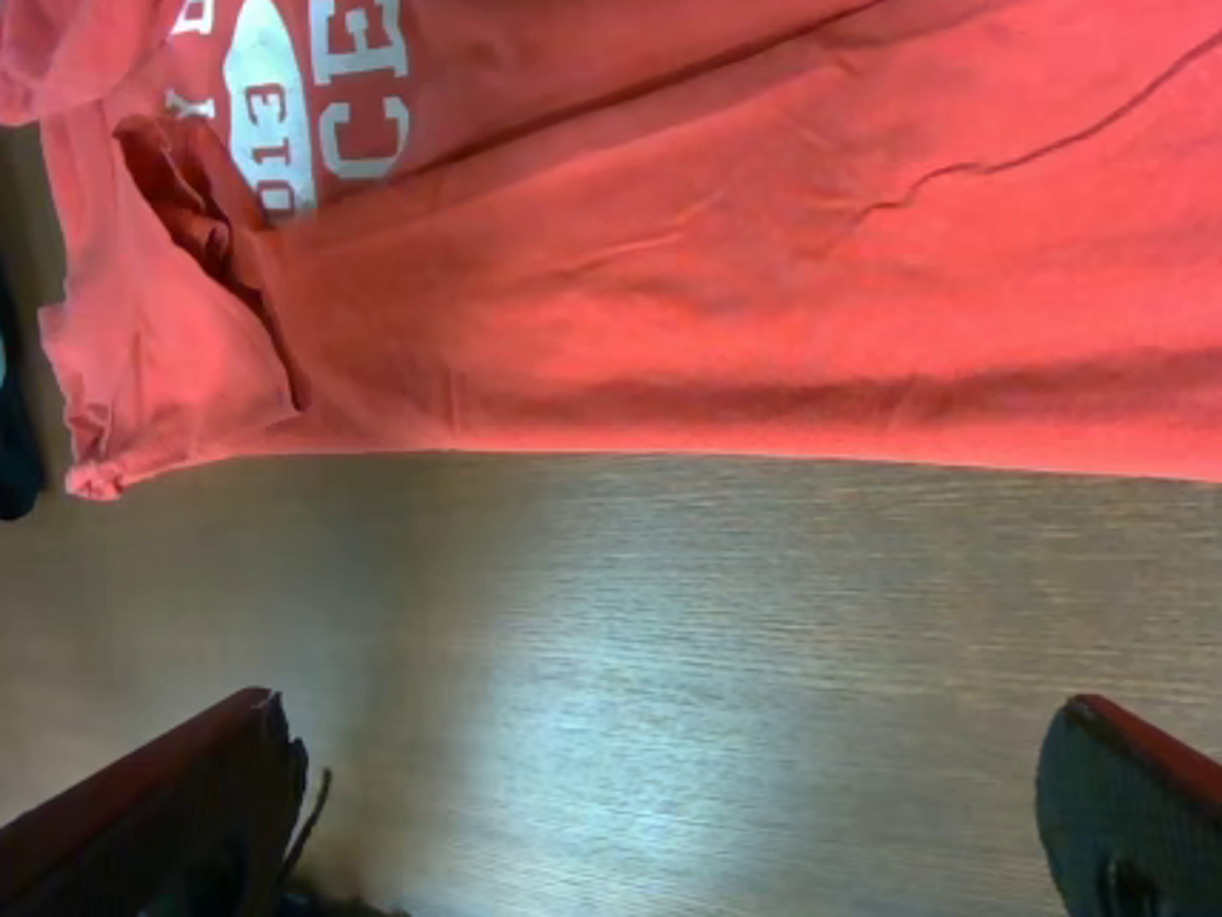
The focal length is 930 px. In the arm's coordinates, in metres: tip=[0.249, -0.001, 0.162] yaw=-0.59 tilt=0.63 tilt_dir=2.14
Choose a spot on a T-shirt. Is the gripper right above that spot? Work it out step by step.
T-shirt: pixel (1040, 178)
Going straight down, the gripper lands at: (1047, 437)
Error right in the image ~ -0.008 m
Error up in the image ~ 0.063 m
Image right, in the arm's axes = (cos(yaw), sin(yaw)) = (cos(-0.59), sin(-0.59)) = (0.831, -0.556)
Image up, in the arm's axes = (-sin(yaw), cos(yaw)) = (0.556, 0.831)
Move = error right * image right + error up * image up = -0.008 * (0.831, -0.556) + 0.063 * (0.556, 0.831) = (0.028, 0.057) m
New position = tip + move = (0.249, -0.001) + (0.028, 0.057) = (0.277, 0.056) m
Distance to move = sqrt(0.028**2 + 0.057**2) = 0.064 m
Lined up (within 0.02 m)? 0.064 >= 0.02, so no
